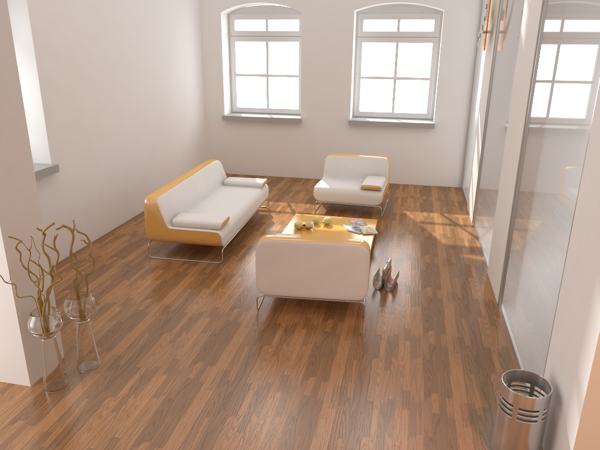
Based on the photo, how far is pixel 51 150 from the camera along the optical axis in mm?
5071

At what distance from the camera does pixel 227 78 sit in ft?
28.5

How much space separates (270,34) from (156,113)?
2.56m

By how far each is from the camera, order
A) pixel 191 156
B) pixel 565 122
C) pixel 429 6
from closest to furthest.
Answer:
pixel 565 122, pixel 429 6, pixel 191 156

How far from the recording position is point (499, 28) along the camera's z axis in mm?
5732

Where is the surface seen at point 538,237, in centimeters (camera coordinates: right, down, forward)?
(157, 8, 343)

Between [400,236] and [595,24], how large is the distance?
12.1 ft

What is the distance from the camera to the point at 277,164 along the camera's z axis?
8.79 m

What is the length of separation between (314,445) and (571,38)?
2763 mm

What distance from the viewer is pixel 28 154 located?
126 inches

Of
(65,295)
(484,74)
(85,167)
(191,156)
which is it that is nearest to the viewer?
(65,295)

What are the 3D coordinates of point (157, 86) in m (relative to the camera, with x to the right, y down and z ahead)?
(-1.94, -1.89, 7.07)

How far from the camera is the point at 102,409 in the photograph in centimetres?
317

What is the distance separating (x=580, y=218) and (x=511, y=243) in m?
1.71

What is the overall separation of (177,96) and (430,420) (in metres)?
6.10

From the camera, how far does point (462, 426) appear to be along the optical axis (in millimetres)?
3064

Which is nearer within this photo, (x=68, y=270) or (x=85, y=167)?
(x=68, y=270)

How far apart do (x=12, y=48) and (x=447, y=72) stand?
20.6 feet

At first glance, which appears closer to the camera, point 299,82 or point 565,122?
point 565,122

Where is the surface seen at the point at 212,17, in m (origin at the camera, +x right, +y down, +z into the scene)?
(-1.39, -3.29, 8.24)

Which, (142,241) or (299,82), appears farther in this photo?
(299,82)

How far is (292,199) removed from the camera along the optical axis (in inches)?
297

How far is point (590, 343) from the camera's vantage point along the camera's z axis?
7.61 ft
